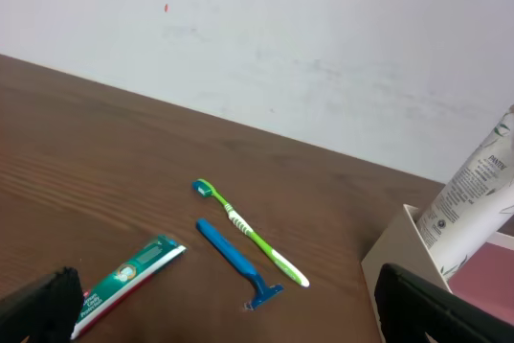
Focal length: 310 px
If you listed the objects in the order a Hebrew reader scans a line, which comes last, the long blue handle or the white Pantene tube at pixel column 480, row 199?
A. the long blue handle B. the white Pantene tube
A
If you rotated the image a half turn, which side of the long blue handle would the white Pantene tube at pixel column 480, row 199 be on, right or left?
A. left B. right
A
